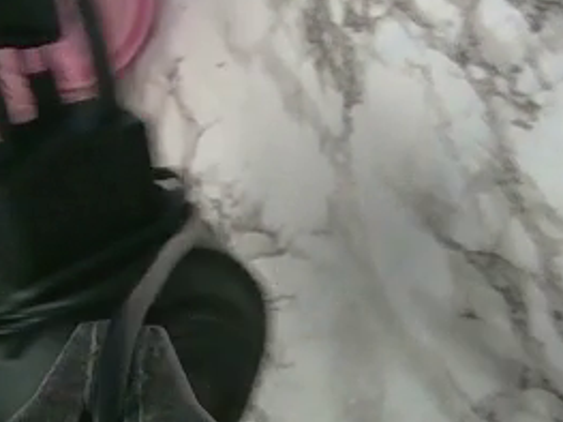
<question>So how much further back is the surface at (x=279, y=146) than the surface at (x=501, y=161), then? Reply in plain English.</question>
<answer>Depth-wise, the surface at (x=279, y=146) exceeds the surface at (x=501, y=161) by 7.9 cm.</answer>
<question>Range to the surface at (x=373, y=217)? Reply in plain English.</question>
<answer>From where the picture was taken, the surface at (x=373, y=217) is about 43.2 cm away.</answer>
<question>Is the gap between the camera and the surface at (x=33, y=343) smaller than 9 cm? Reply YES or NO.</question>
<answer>NO.</answer>
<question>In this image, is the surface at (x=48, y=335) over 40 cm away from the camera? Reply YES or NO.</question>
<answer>NO.</answer>
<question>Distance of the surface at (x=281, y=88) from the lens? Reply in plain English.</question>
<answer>Measured from the camera, the surface at (x=281, y=88) is 48.5 cm away.</answer>
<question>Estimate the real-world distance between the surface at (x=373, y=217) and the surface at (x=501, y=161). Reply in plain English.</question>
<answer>The 3D distance between the surface at (x=373, y=217) and the surface at (x=501, y=161) comes to 6.4 cm.</answer>
